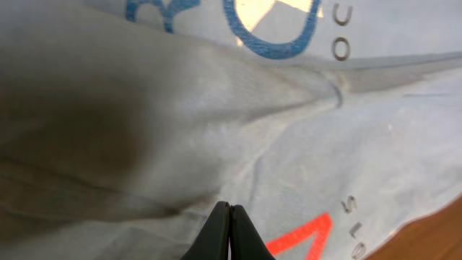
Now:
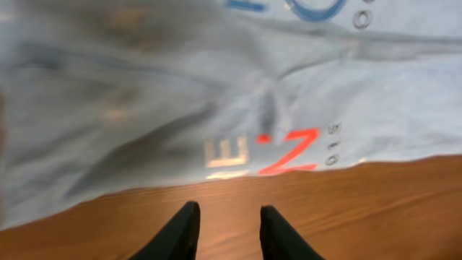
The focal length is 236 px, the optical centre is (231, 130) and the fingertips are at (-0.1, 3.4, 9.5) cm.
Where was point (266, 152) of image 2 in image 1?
out of view
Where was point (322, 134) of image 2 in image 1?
[337, 218]
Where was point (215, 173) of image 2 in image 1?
out of view
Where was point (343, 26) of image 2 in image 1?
[324, 59]
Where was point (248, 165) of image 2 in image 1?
out of view
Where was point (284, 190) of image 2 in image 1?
out of view
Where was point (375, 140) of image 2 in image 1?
[398, 199]
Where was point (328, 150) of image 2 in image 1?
[353, 238]
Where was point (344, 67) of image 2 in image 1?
[340, 112]
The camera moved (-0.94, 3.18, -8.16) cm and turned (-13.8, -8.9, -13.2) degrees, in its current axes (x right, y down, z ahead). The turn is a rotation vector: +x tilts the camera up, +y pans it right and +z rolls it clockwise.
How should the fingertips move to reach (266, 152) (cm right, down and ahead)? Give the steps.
Match in image 1: out of view, so can't triangulate
Estimated depth ≈ 21.7 cm
Right of the camera = (x - centre x) × depth / focal length = (266 - 231) × 21.7 / 236 = 3.2 cm
Down from the camera = (y - centre y) × depth / focal length = (152 - 130) × 21.7 / 236 = 2.0 cm
Offset = (right, down, depth) - fingertips = (3.2, 2.0, 21.7) - (-0.1, 3.4, 9.5) = (3.3, -1.4, 12.2) cm
If I closed now, would that point be between the fingertips? no
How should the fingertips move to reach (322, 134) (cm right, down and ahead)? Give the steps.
Match in image 1: (337, 218)
Lens distortion: small
With the camera's turn undone = (337, 218) rotated by (13.8, 8.9, 13.2) degrees = (357, 188)
Shift in y = 188 - 134 = 54 px
Pixels from centre = 188 - 130 = 58 px
Depth = (focal length × move down - pixels from centre × move ahead) / shift = (236 × 3.18 - 58 × (-8.16)) / 54 = (750.48 - (-473.28)) / 54 = 1223.76 / 54 = 22.7 cm
Right of the camera = (x - centre x) × depth / focal length = (322 - 231) × 22.7 / 236 = 8.8 cm
Down from the camera = (y - centre y) × depth / focal length = (134 - 130) × 22.7 / 236 = 0.4 cm
Offset = (right, down, depth) - fingertips = (8.8, 0.4, 22.7) - (-0.1, 3.4, 9.5) = (8.9, -3.0, 13.2) cm
If I closed now, would that point be between the fingertips? no
